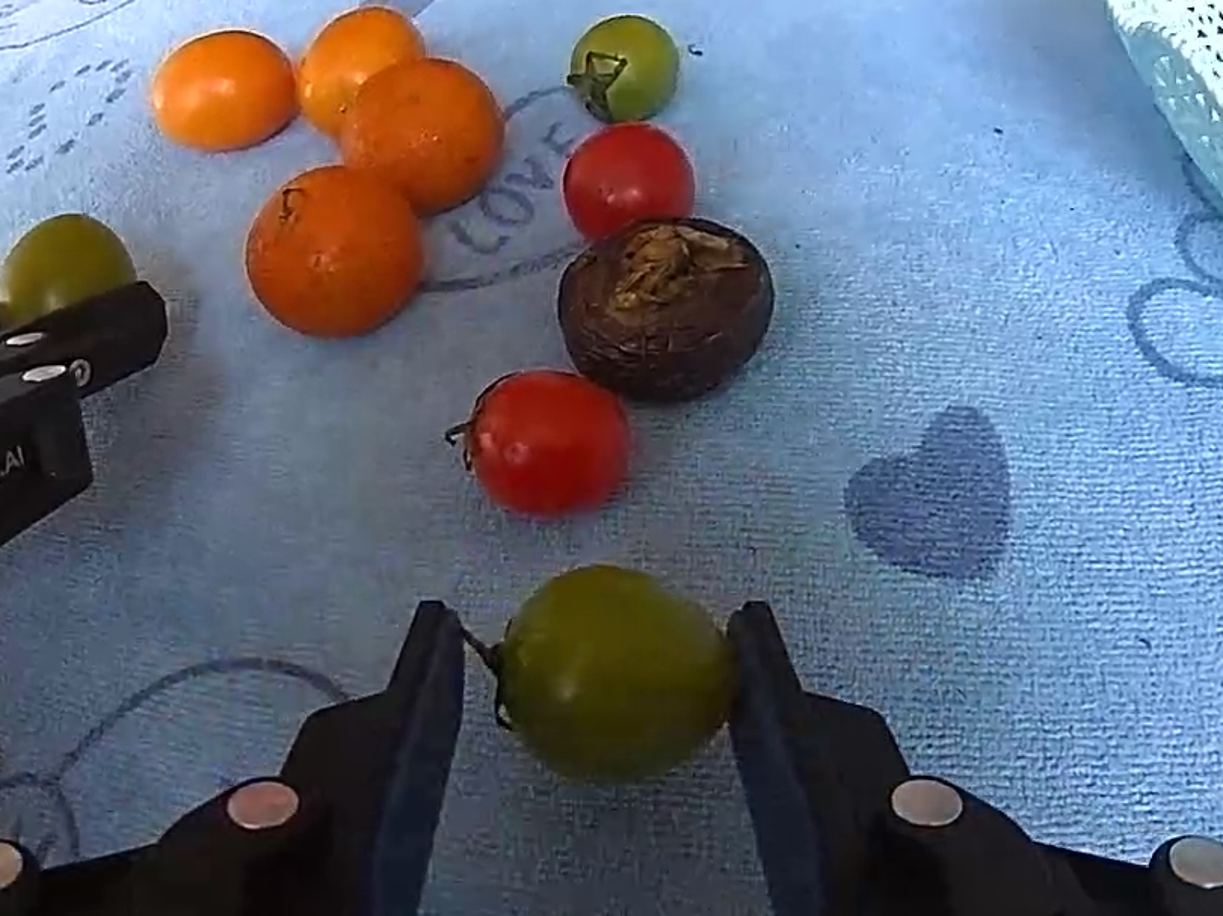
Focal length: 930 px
A rope from the camera is just long enough to reach the green tomato at 609,666. Would it reach the red tomato at 625,175 too?
Answer: No.
If y grows downward from the top of the photo, does the green tomato at 609,666 have a smaller y than the dark brown fruit at 659,305?
Answer: No.
